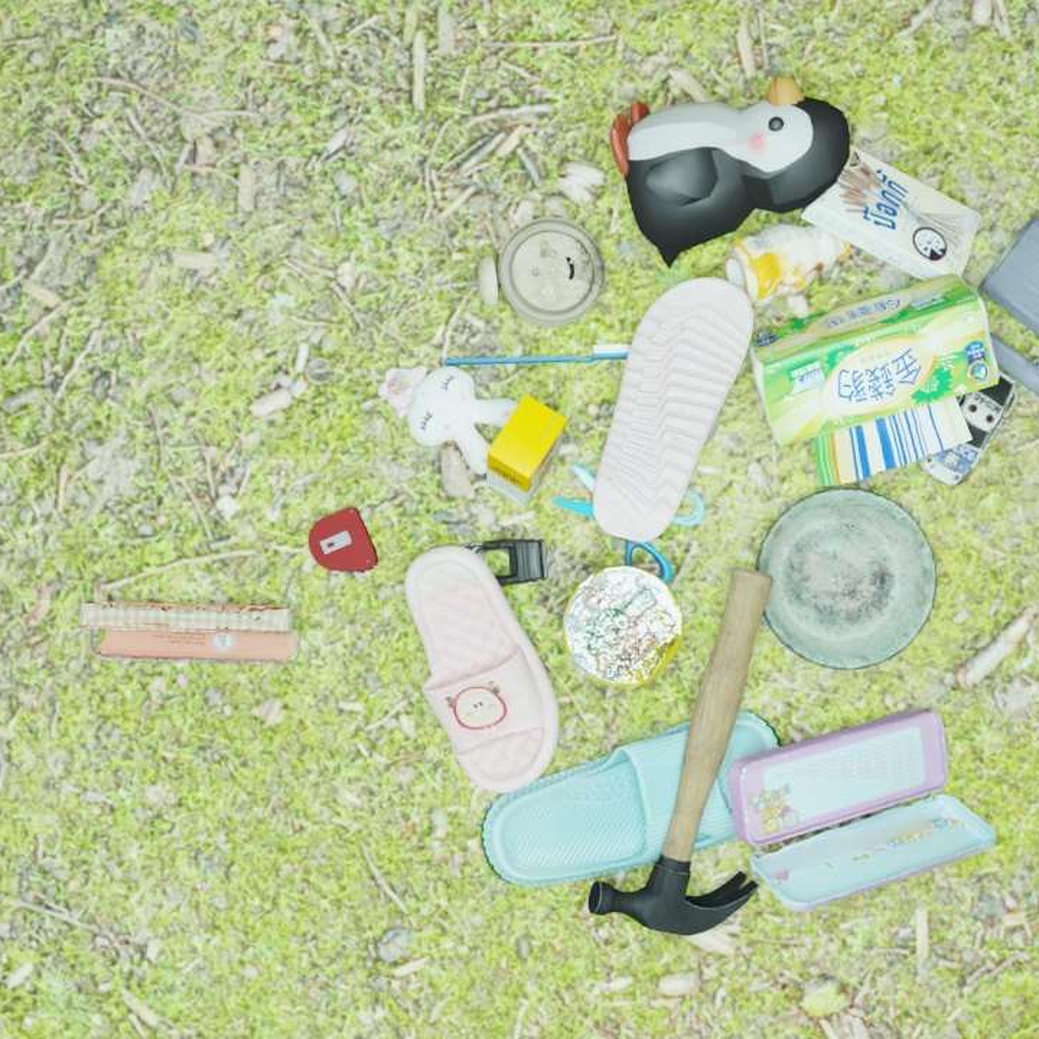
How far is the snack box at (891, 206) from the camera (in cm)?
116.0
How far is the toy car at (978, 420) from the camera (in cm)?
116.9
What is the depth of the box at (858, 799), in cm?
110.4
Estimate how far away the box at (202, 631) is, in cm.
114.4
